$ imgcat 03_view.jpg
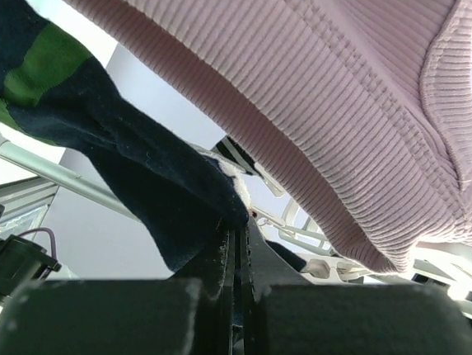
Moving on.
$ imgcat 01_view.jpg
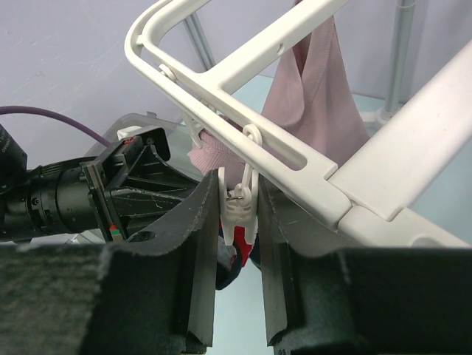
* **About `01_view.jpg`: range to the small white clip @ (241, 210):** 0.137 meters
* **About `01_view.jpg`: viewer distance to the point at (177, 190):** 0.241 meters
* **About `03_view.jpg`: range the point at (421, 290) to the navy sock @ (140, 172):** 0.124 meters
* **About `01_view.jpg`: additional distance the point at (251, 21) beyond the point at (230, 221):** 0.516 meters
